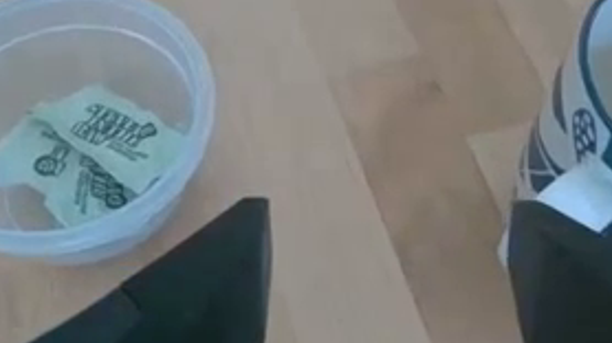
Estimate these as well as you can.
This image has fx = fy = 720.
Q: Give me the difference in range between pixel (344, 214) and pixel (586, 284), the first being farther. Measure in centimeters. Round it. Number only.
A: 20
Q: Hey, which is nearer the camera, pixel (69, 185) or pixel (456, 36)?
A: pixel (69, 185)
Q: distance pixel (69, 185) and pixel (586, 284)
Measure in centimeters. Round it. Number only.
A: 22
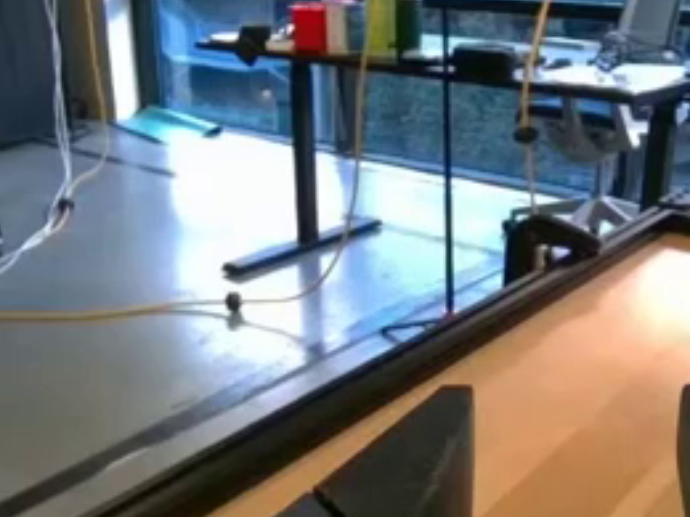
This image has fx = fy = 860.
Q: Give me the difference in range between pixel (383, 224) and pixel (168, 515), the first being farther. Measure in centimeters. Round it. Number only.
A: 309
Q: Hey, which is nearer the camera, pixel (348, 218) or pixel (80, 385)?
A: pixel (80, 385)
Q: distance pixel (54, 123) and pixel (80, 385)
Measure in centimeters. Round it. Number only.
A: 264
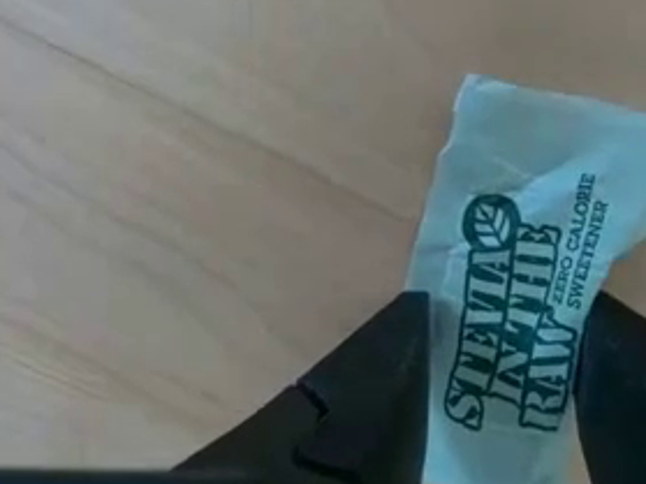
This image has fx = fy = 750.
Q: Hey, which is nearer the camera, pixel (3, 445) or pixel (279, 1)?
A: pixel (279, 1)
Q: distance pixel (3, 445) and pixel (383, 211)
Measure in centimeters. Round it. Number only.
A: 7
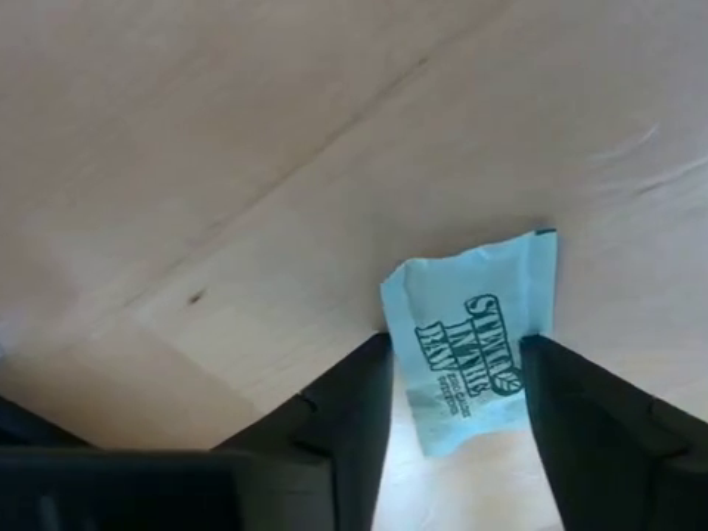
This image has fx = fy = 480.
Q: Hey, which is nearer the camera, pixel (618, 255) or pixel (127, 322)?
A: pixel (618, 255)
Q: distance pixel (127, 322) and pixel (674, 84)
Measure in centimeters. Round it. Number only.
A: 12
